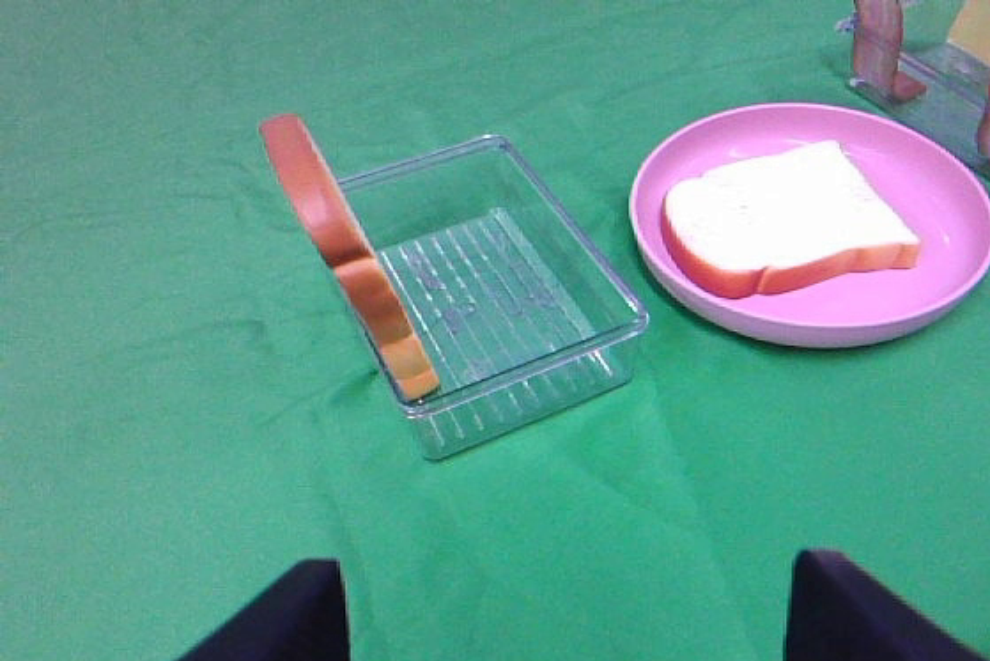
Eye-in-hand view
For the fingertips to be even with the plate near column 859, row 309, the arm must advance 37.6 centimeters.
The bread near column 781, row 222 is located 43.7 centimeters from the end effector's fingertips.
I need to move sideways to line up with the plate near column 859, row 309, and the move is 17.3 centimeters to the right.
